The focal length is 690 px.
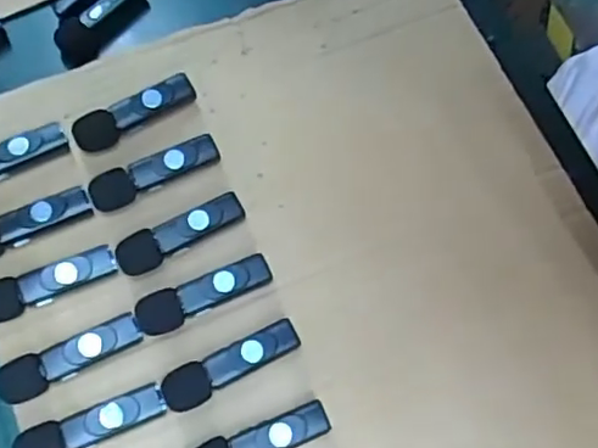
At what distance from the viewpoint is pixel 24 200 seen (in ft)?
1.148

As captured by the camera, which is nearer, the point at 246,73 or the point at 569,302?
the point at 569,302

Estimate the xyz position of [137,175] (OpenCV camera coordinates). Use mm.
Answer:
(-80, -24, 339)

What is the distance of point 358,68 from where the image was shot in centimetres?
38.2

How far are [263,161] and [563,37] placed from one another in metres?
1.058

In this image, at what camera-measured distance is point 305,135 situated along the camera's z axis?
366 mm

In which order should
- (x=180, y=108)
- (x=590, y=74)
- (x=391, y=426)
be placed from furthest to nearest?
(x=590, y=74), (x=180, y=108), (x=391, y=426)

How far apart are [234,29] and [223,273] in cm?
14.3

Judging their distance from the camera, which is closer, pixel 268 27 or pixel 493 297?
pixel 493 297

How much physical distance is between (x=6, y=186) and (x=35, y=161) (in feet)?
0.066

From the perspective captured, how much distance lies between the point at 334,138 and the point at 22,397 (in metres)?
0.197

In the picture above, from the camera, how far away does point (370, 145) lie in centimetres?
36.6

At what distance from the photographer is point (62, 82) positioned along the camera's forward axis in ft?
1.204

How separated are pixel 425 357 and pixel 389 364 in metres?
0.018

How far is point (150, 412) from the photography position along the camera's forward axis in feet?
1.009

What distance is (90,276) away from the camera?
0.325 metres

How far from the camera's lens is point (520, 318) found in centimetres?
33.5

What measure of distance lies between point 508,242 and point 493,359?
57 mm

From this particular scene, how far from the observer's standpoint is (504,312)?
335mm

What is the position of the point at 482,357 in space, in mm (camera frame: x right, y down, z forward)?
(87, 63, 332)

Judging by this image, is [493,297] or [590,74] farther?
[590,74]

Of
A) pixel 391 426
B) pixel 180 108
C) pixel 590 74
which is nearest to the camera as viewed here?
pixel 391 426

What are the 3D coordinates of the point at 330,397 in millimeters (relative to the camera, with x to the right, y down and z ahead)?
(15, 81, 325)
